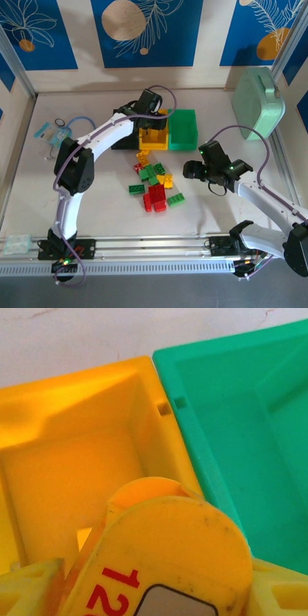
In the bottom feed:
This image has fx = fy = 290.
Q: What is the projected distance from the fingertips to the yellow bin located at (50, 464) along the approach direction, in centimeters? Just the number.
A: 12.2
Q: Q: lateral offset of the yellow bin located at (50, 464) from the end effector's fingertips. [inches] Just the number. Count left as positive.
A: 2.7
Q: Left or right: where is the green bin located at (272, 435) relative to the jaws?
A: right
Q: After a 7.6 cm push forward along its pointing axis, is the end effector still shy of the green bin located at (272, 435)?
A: yes
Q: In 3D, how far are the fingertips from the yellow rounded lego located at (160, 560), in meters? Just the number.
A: 0.032
